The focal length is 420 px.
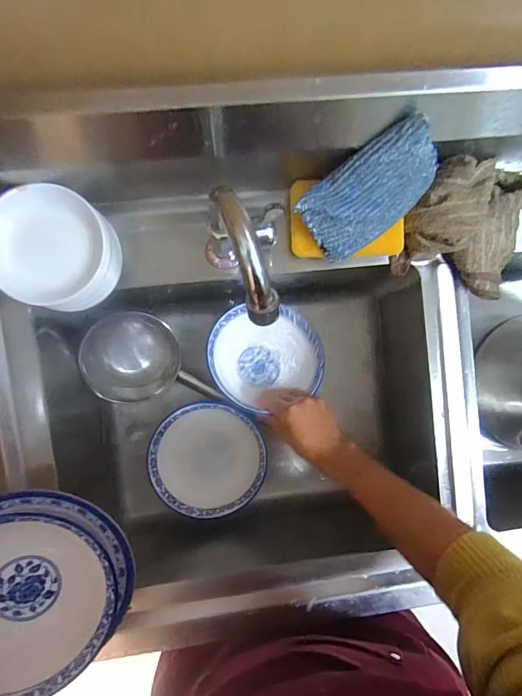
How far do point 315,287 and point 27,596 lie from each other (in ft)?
1.61

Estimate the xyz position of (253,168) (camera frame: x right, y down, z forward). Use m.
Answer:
(-0.006, -0.176, 0.430)

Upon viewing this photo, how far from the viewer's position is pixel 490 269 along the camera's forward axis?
43.2 cm

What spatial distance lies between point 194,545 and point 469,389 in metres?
0.43

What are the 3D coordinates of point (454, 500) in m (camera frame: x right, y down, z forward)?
(0.215, 0.169, 0.440)

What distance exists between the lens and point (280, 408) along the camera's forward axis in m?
0.51

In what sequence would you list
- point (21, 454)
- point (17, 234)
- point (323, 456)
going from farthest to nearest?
1. point (323, 456)
2. point (21, 454)
3. point (17, 234)

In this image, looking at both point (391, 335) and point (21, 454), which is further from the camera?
point (391, 335)

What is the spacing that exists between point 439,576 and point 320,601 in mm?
142

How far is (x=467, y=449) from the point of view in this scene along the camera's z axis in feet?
1.44

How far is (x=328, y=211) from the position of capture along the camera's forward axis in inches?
14.88

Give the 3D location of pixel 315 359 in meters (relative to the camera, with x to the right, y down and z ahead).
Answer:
(0.079, 0.017, 0.588)

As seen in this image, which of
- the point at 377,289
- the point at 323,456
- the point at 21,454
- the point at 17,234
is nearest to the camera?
the point at 17,234

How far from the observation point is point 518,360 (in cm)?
62.7

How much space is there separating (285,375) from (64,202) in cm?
34.4

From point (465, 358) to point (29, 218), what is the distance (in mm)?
433

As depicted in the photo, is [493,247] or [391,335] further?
[391,335]

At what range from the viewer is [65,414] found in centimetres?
54.4

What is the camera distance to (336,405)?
2.102ft

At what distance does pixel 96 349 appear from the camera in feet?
1.87

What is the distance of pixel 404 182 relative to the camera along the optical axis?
1.198 ft

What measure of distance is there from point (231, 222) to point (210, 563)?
511 millimetres

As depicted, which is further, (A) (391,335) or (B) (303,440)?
(A) (391,335)
